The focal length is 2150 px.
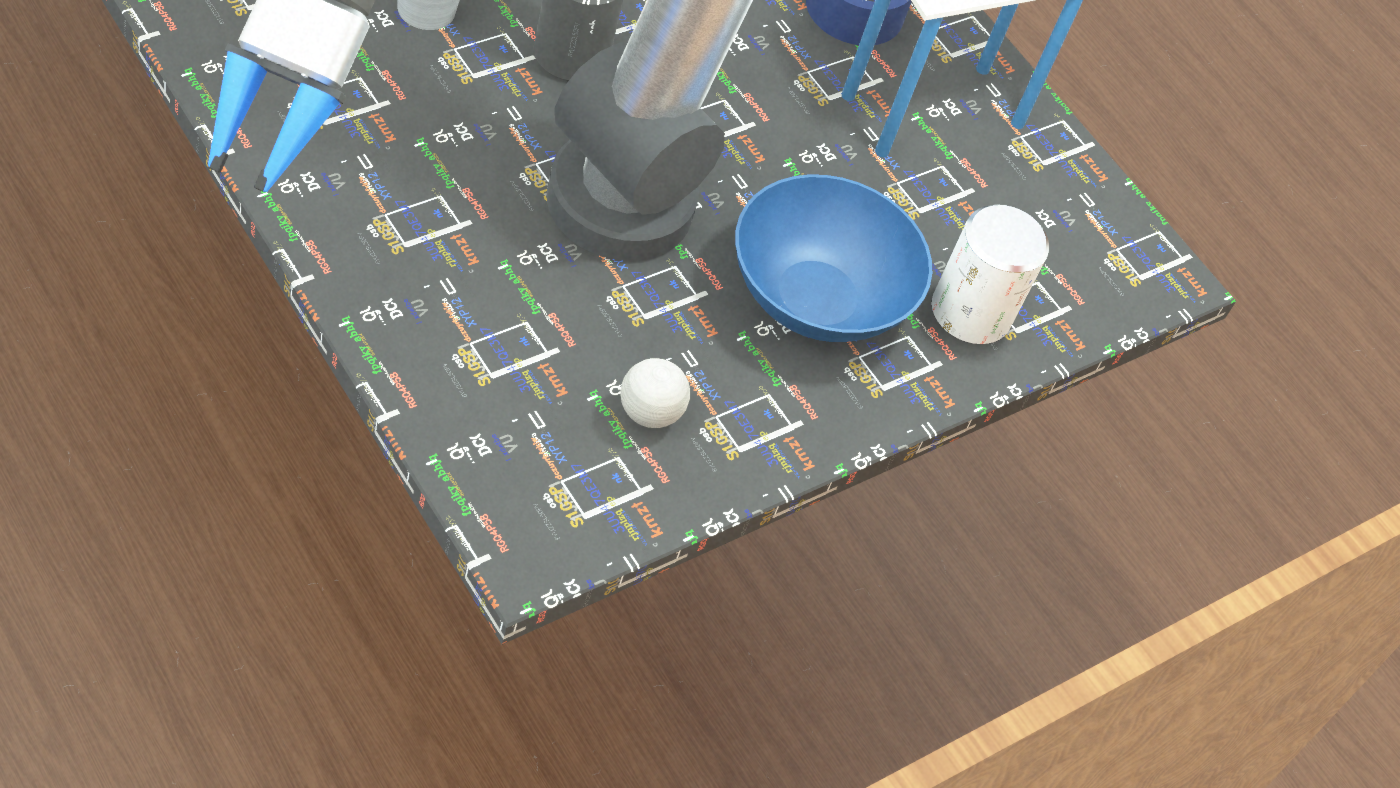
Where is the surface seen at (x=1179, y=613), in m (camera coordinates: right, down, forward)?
(0.566, 0.259, 2.541)

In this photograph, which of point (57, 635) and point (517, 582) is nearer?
point (517, 582)

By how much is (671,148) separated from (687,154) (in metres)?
0.03

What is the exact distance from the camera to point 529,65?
198.0cm

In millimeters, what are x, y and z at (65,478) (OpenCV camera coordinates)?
(-693, 92, 2350)

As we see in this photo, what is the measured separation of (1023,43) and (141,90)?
1224mm

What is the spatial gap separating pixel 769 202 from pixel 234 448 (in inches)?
32.48

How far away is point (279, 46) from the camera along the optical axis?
58.23 inches

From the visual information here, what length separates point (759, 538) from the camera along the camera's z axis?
8.151 feet

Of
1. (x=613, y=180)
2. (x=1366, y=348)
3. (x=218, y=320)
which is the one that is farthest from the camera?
(x=1366, y=348)

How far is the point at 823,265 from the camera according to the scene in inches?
74.94

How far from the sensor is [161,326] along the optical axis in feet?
8.17

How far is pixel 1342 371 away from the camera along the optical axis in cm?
281.9

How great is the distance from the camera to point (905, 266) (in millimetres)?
1881

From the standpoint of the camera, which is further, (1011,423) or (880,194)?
(1011,423)

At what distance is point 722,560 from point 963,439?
36.8 centimetres

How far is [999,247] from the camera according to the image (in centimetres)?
181.2
